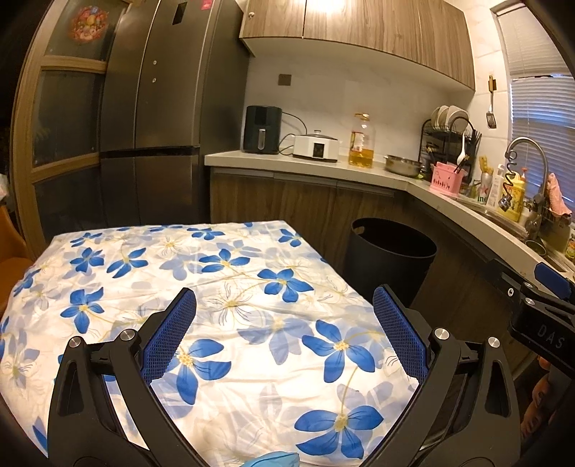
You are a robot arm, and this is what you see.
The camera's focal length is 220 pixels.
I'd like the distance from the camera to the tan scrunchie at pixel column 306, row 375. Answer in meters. I can't see the tan scrunchie here.
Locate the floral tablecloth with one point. column 223, row 302
